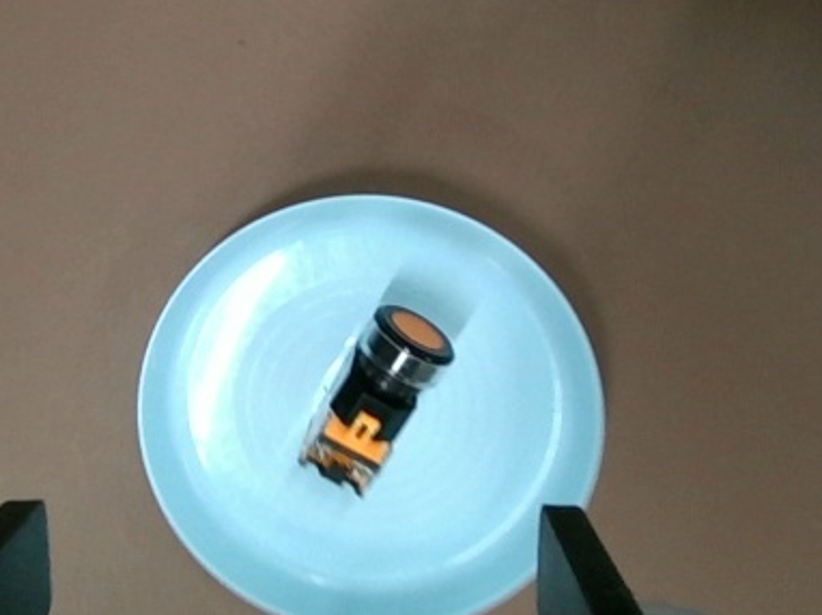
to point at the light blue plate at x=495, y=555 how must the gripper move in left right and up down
Right: 73 mm, then down: 87 mm.

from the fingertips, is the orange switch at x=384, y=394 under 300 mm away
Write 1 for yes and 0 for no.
1

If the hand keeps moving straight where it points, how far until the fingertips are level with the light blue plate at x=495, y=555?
177 mm.

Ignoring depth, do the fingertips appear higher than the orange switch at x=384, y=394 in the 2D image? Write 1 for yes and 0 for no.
0.

